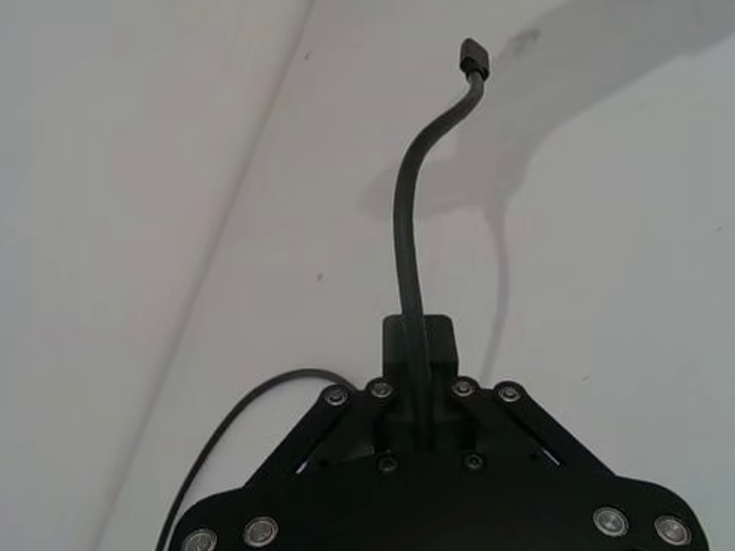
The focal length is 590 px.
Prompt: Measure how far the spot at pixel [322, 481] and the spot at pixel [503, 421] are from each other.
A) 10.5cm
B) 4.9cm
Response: B

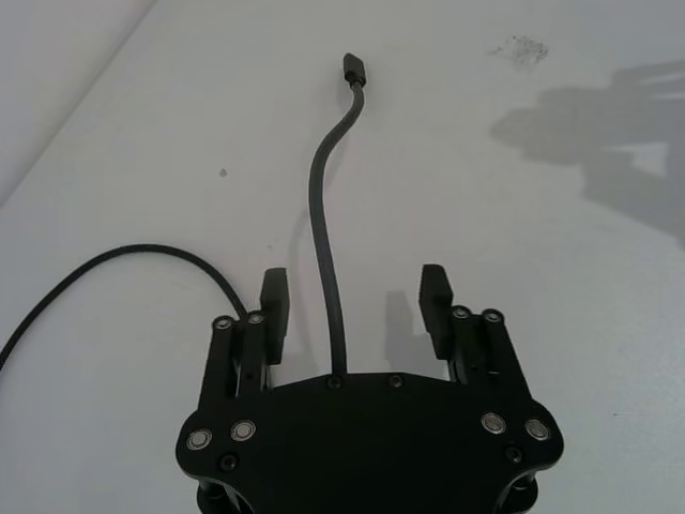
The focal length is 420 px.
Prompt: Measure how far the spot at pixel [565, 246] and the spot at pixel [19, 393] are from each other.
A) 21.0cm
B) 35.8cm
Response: B

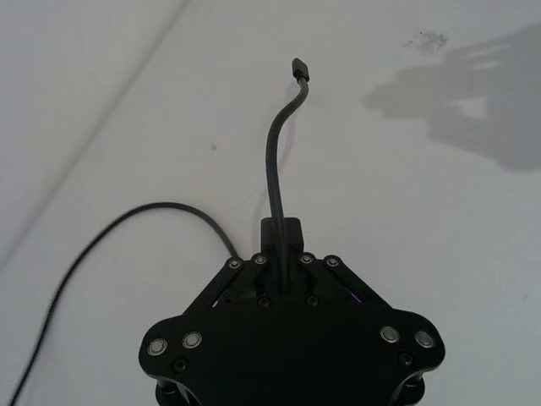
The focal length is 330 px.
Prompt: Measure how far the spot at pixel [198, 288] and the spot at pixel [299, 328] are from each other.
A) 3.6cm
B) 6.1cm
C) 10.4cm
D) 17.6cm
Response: D

